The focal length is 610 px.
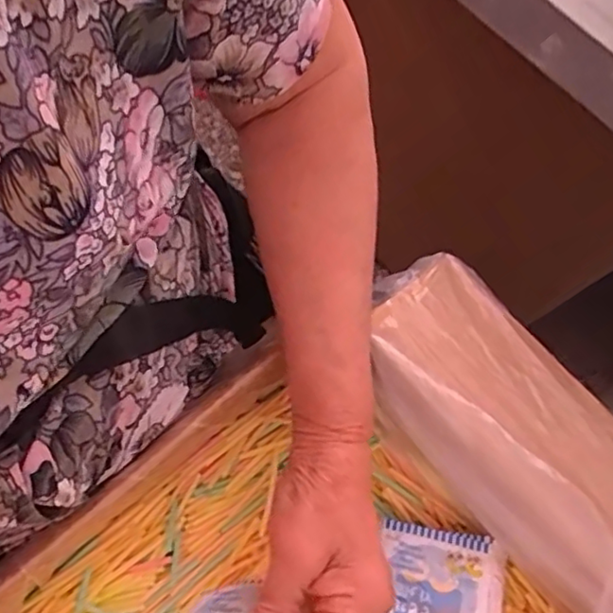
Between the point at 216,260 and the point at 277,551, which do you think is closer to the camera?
the point at 277,551

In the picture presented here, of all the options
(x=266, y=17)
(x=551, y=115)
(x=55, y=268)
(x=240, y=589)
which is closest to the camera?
(x=55, y=268)

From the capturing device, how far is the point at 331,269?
0.326 meters

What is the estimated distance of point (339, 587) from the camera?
0.275 m

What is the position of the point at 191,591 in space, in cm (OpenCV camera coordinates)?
(-7.1, 17.5, 35.9)

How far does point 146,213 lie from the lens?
0.268m

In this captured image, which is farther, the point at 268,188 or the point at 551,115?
the point at 551,115

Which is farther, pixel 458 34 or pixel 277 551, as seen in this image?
pixel 458 34

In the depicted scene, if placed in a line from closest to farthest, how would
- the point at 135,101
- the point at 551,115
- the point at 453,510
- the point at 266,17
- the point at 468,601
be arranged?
1. the point at 135,101
2. the point at 266,17
3. the point at 468,601
4. the point at 453,510
5. the point at 551,115

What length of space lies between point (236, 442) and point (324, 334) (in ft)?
0.368

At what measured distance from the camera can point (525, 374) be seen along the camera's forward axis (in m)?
0.405

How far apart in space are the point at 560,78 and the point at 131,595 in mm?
517

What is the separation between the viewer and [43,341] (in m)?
0.253

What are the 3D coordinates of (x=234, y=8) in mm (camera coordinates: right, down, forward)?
(-31, -126, 271)

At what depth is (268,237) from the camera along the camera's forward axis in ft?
1.141

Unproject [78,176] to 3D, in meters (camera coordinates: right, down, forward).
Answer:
(-0.084, -0.047, 0.223)

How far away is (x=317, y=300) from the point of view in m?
0.323

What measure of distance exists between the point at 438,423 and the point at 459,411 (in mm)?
15

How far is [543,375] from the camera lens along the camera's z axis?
412 millimetres

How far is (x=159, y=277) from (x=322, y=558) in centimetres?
16.5

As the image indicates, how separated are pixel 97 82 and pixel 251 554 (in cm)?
29.0

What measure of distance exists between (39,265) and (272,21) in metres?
0.152

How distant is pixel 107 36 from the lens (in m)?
0.231
